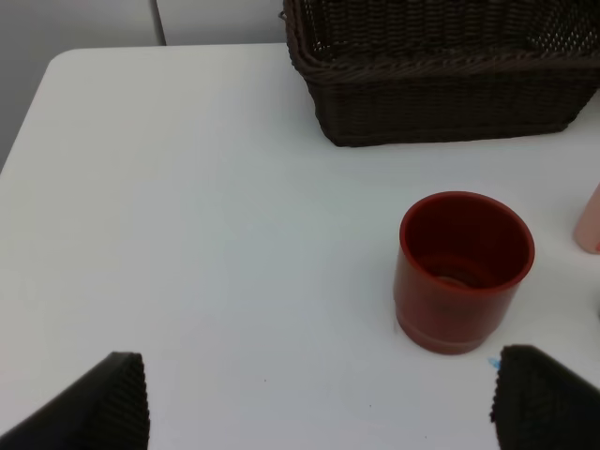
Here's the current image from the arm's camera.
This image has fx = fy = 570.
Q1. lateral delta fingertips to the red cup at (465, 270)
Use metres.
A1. right 0.122

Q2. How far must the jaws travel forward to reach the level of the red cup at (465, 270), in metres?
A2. 0.290

